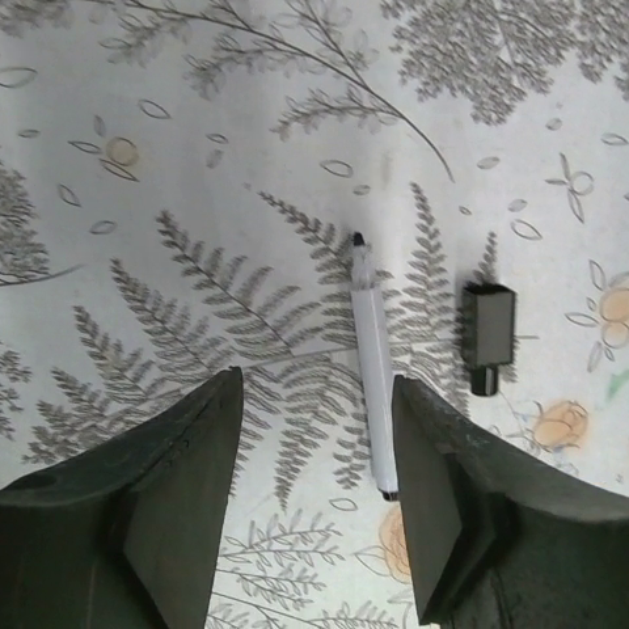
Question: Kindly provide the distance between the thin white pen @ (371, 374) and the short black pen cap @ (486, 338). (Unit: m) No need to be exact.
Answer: About 0.04 m, straight-line.

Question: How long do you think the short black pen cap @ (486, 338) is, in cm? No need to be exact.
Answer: 4 cm or so.

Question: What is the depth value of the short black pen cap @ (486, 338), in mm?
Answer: The short black pen cap @ (486, 338) sits about 172 mm away.

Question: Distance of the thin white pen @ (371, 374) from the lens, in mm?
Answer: Estimated at 176 mm.

